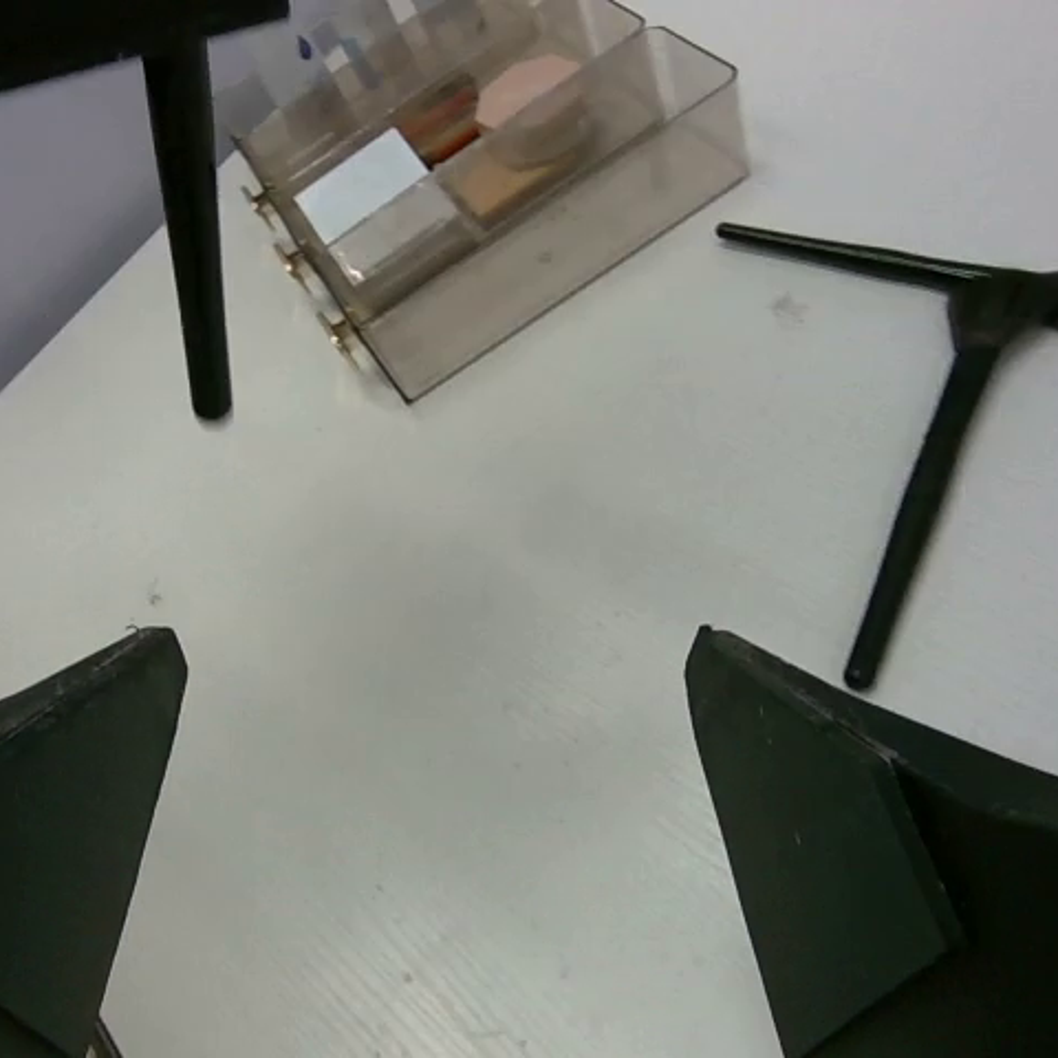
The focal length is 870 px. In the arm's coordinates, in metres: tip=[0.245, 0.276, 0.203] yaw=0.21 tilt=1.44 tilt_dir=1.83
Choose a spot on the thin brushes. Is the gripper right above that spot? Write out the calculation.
Thin brushes: pixel (933, 497)
Spot straight below the gripper: (654, 875)
Offset right in the image ≈ 0.124 m
Offset up in the image ≈ 0.124 m
Image right, in the arm's axes = (cos(yaw), sin(yaw)) = (cos(0.21), sin(0.21)) = (0.978, 0.208)
Image up, in the arm's axes = (-sin(yaw), cos(yaw)) = (-0.208, 0.978)
Move = offset right * image right + offset up * image up = 0.124 * (0.978, 0.208) + 0.124 * (-0.208, 0.978) = (0.095, 0.147) m
Goal = tip + move = (0.245, 0.276) + (0.095, 0.147) = (0.340, 0.423) m
Length of the move = sqrt(0.095^2 + 0.147^2) = 0.175 m
Lined up (within 0.02 m)? 0.175 >= 0.02, so no
